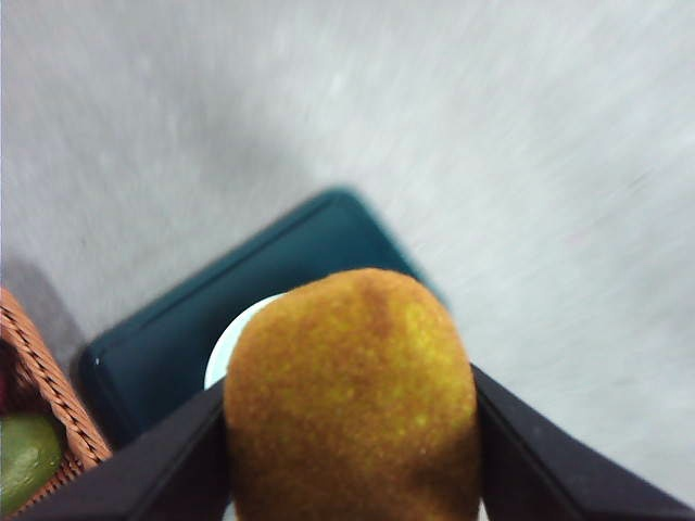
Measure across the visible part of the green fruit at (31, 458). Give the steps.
Physical size ≈ 5.6 cm
Opposite edges: (31, 414), (31, 497)
Size in pixels = 497 − 414 = 83 px
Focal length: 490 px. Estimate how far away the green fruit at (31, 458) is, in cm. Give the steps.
Distance = focal length × physical size ÷ size in pixels = 490 × 5.6 ÷ 83 = 33.1 cm
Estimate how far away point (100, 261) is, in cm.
41.2
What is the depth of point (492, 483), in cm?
10.1
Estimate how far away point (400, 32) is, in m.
0.508
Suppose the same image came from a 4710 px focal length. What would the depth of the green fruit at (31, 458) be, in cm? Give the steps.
Distance = focal length × physical size ÷ size in pixels = 4710 × 5.6 ÷ 83 = 317.8 cm
